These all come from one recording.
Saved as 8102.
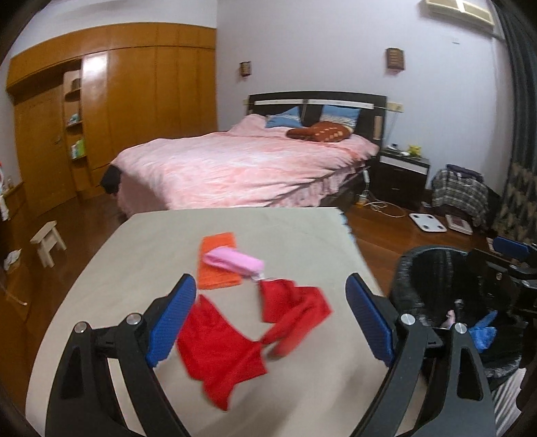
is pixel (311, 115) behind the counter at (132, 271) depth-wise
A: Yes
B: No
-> A
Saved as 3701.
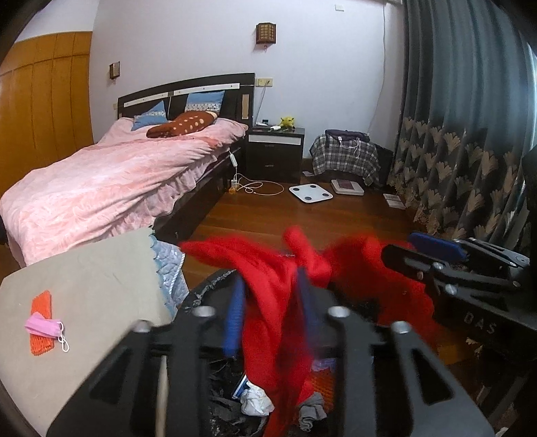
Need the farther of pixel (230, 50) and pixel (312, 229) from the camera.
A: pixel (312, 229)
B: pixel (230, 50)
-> B
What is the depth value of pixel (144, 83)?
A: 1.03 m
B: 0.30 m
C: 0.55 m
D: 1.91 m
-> D
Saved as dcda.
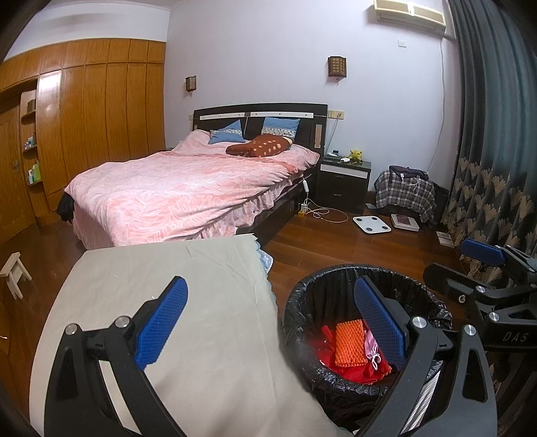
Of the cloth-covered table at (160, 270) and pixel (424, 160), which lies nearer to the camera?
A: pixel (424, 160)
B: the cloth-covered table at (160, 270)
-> B
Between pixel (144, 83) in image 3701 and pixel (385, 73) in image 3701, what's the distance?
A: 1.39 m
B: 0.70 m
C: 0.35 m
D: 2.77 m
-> D
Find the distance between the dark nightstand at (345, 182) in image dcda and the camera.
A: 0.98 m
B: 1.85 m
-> B
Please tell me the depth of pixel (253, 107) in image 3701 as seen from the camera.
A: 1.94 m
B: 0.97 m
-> A
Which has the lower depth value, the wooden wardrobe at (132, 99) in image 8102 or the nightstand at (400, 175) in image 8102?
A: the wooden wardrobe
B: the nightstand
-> B
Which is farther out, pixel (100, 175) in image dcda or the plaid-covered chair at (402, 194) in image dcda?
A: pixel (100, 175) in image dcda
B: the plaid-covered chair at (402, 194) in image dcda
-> B
